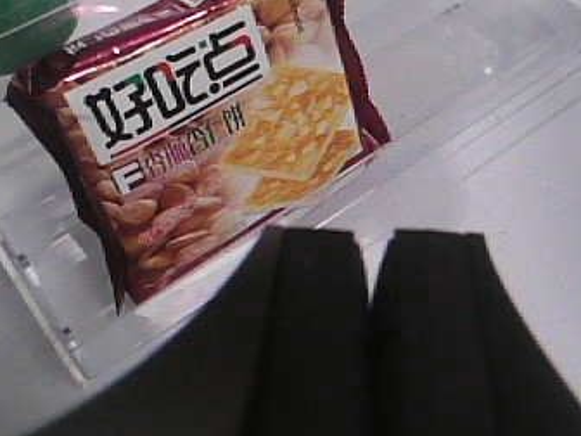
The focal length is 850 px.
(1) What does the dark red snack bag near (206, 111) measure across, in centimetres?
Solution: Just about 13.6 centimetres.
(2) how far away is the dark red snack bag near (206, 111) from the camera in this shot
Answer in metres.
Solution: 0.347 metres.
